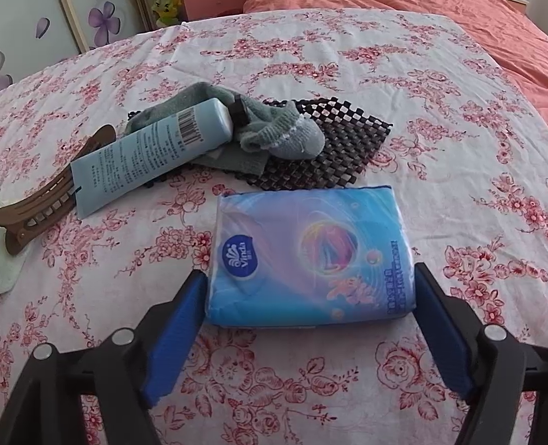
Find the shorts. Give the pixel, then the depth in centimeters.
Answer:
I'd need a view that shows the shorts, and this one doesn't.
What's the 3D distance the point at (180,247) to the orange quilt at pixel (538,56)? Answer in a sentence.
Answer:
The estimated distance from the orange quilt at pixel (538,56) to the point at (180,247) is 129 centimetres.
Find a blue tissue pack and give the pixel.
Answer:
(311,256)
